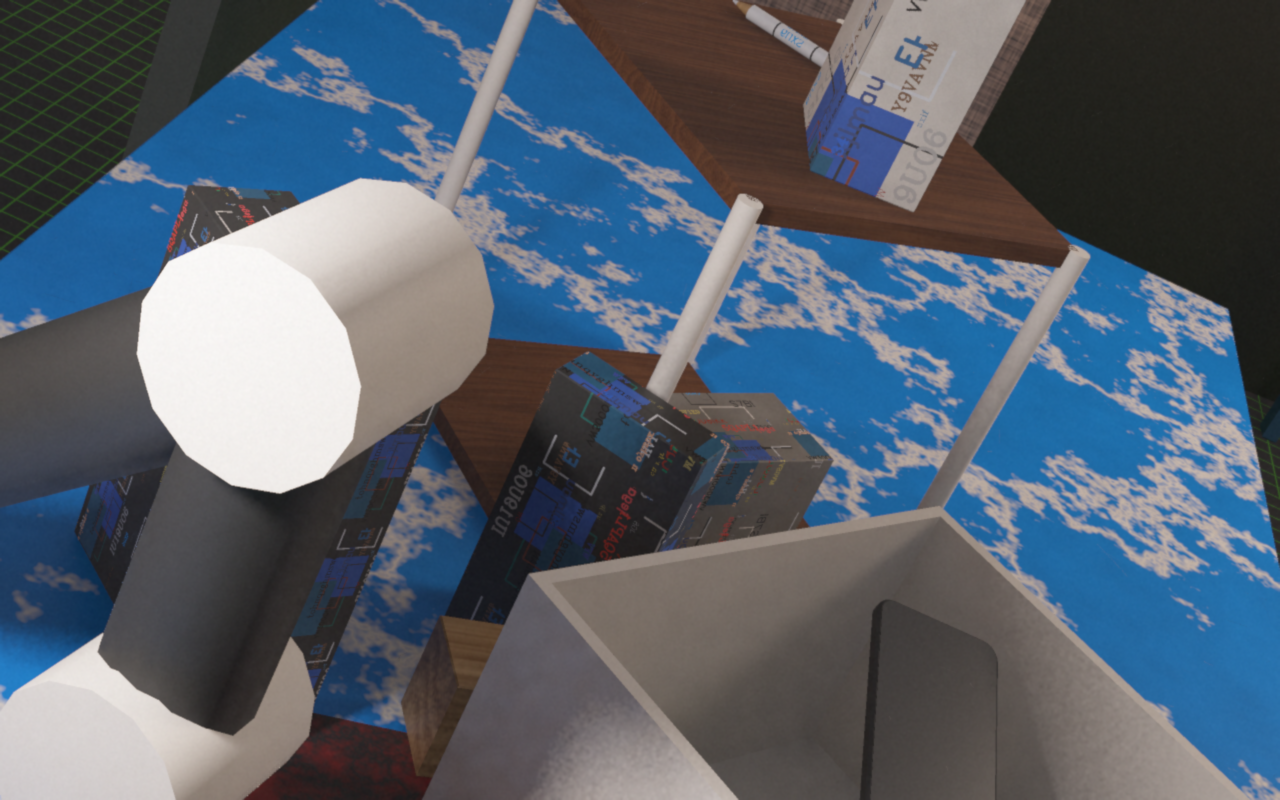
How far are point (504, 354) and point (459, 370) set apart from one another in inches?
27.17

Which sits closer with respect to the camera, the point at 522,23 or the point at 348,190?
the point at 348,190

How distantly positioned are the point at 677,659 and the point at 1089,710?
0.707 feet

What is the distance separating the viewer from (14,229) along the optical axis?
290.6 centimetres

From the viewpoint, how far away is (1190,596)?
60.37 inches

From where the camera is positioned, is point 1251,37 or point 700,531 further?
point 1251,37

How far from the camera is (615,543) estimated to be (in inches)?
42.53

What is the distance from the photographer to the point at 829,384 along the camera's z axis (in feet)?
5.212

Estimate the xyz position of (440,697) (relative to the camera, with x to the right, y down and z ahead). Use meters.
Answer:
(-0.100, 0.149, 1.017)

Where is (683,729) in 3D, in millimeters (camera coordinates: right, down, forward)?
(23, 175, 1079)

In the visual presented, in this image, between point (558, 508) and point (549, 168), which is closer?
point (558, 508)

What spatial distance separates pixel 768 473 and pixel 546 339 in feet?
0.866

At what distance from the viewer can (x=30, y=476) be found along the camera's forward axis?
30.18 inches

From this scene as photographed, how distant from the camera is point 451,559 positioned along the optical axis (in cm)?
119.6

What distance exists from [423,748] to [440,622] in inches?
2.52

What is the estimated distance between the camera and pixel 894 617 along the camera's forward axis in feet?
3.395

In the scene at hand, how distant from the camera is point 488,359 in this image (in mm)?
1383
